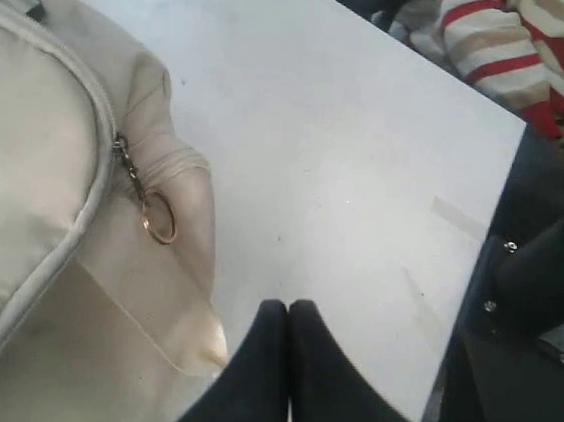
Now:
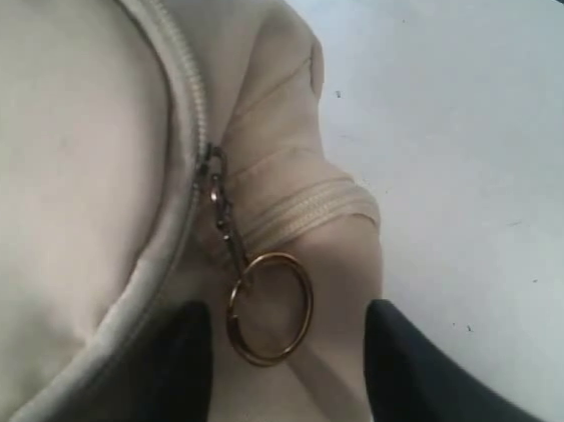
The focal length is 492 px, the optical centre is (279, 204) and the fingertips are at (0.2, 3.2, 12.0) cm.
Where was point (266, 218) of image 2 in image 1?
[145, 168]
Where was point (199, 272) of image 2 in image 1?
[114, 198]
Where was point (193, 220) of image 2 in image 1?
[113, 170]
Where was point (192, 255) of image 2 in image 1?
[110, 190]
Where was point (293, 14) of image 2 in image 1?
[150, 55]
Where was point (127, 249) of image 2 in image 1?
[83, 186]
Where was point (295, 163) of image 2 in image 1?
[159, 141]
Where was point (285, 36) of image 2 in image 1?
[147, 69]
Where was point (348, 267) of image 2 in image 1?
[194, 196]
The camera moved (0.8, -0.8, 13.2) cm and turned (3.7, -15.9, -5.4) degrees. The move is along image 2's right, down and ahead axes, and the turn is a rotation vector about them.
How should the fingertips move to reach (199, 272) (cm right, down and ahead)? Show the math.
In image 1: (114, 198)
Lens distortion: small
Without the rotation = (114, 198) rotated by (-3.7, 15.9, 5.4) degrees = (256, 221)
Disparity in x = 256 - 199 = 57 px
Pixels from centre = 256 - 279 = -23 px
Depth = (focal length × move right - pixels from centre × move ahead) / disparity = (492 × 0.8 - (-23) × 13.2) / 57 = (393.6 - (-303.6)) / 57 = 697.2 / 57 = 12.2 cm
Right of the camera = (x - centre x) × depth / focal length = (199 - 279) × 12.2 / 492 = -2.0 cm
Down from the camera = (y - centre y) × depth / focal length = (272 - 204) × 12.2 / 492 = 1.7 cm
Offset = (right, down, depth) - fingertips = (-2.0, 1.7, 12.2) - (0.2, 3.2, 12.0) = (-2.2, -1.5, 0.2) cm
Between the fingers? maybe
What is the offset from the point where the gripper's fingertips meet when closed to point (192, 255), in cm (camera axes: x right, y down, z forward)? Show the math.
In image 1: (110, 190)
Lens distortion: small
Without the rotation = (110, 190) rotated by (-3.7, 15.9, 5.4) degrees = (253, 213)
Disparity in x = 253 - 192 = 61 px
Pixels from centre = 253 - 279 = -26 px
Depth = (focal length × move right - pixels from centre × move ahead) / disparity = (492 × 0.8 - (-26) × 13.2) / 61 = (393.6 - (-343.2)) / 61 = 736.8 / 61 = 12.1 cm
Right of the camera = (x - centre x) × depth / focal length = (192 - 279) × 12.1 / 492 = -2.1 cm
Down from the camera = (y - centre y) × depth / focal length = (255 - 204) × 12.1 / 492 = 1.3 cm
Offset = (right, down, depth) - fingertips = (-2.1, 1.3, 12.1) - (0.2, 3.2, 12.0) = (-2.3, -1.9, 0.1) cm
Between the fingers? maybe
